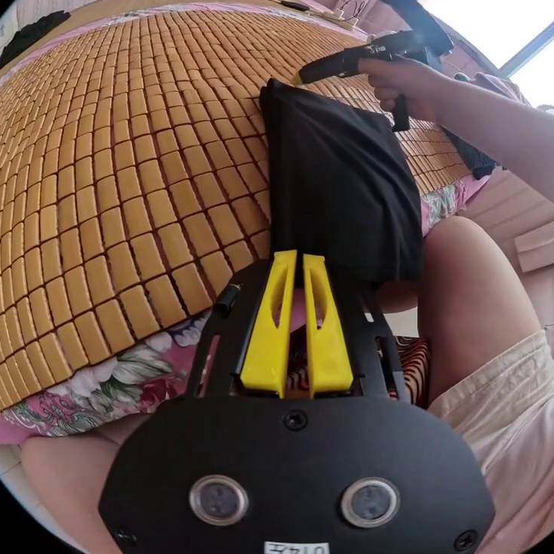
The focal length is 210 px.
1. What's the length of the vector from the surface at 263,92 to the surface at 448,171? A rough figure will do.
Close to 503 millimeters.
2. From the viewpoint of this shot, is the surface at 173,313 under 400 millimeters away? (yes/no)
Yes
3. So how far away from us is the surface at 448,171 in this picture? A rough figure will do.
Roughly 398 millimeters.
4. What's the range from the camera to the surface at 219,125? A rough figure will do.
It's about 237 millimeters away.
